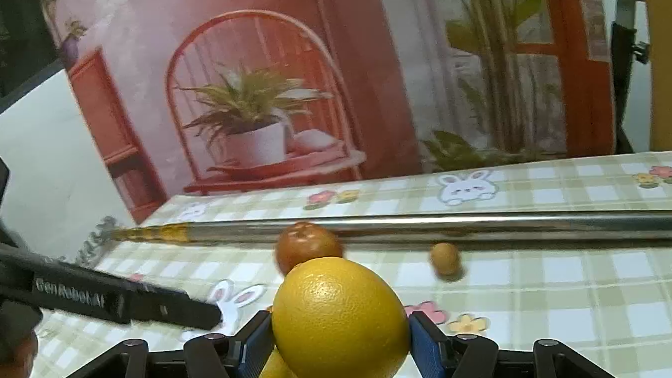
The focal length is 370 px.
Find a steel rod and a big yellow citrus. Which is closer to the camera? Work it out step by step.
Steel rod: at (622, 226), depth: about 25.7 cm
Big yellow citrus: at (340, 325), depth: about 11.1 cm
Comparison: 11.1 < 25.7
Answer: big yellow citrus
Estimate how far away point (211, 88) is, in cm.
70.1
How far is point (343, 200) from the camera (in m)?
0.49
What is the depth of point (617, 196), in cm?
32.1
